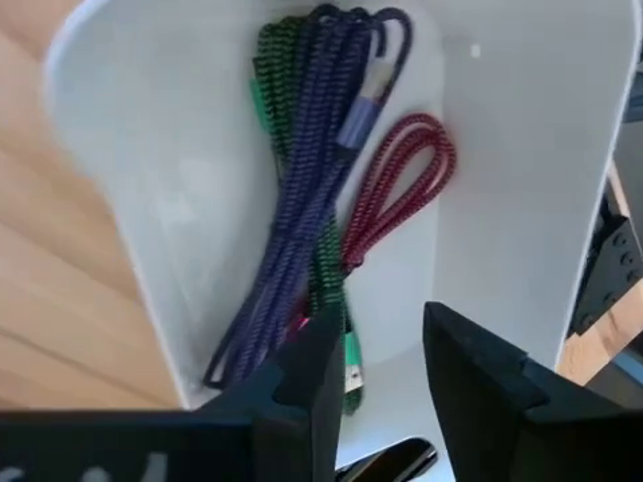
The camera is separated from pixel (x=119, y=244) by 7.1 inches.
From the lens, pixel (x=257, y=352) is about 6.6 inches away.
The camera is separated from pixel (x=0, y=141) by 5.9 inches.
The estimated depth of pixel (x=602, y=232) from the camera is 9.6 inches.
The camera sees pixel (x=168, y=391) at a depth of 8.6 inches.
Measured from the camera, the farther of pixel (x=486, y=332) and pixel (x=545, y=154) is pixel (x=545, y=154).
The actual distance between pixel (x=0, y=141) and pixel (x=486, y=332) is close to 6.4 inches.
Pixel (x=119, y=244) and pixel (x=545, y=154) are 6.5 inches apart.
